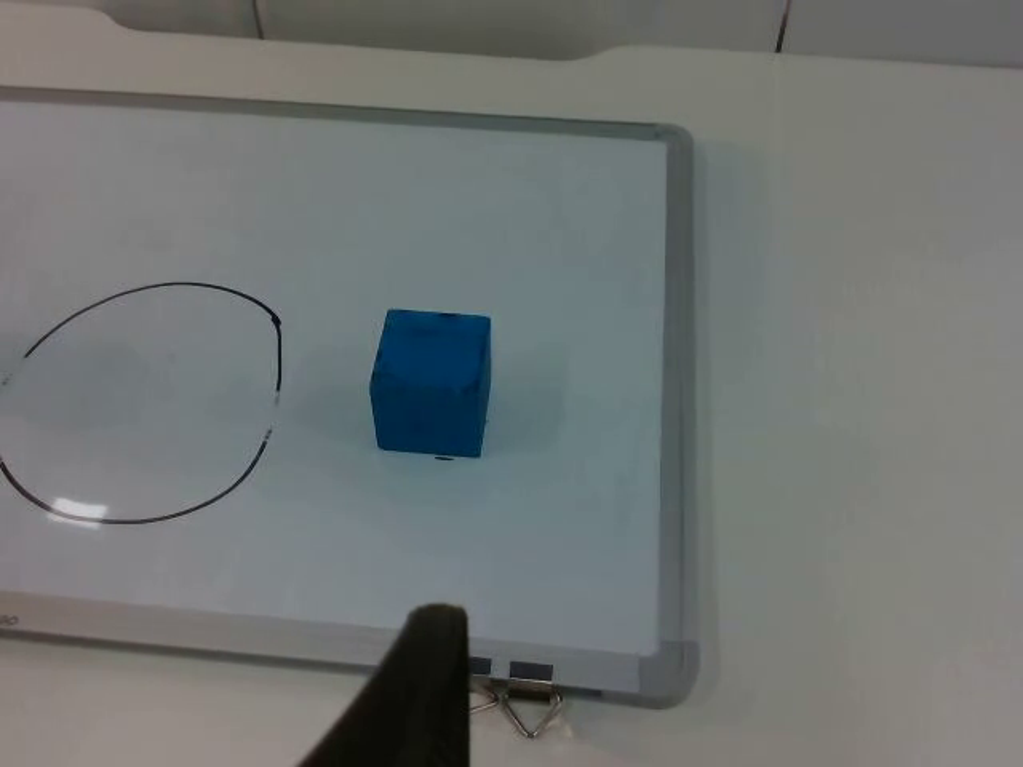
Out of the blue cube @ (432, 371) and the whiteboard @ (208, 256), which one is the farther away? That's the whiteboard.
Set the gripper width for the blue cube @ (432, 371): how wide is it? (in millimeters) 52 mm wide.
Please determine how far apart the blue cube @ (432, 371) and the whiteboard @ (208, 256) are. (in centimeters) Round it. Somewhere around 20 cm.
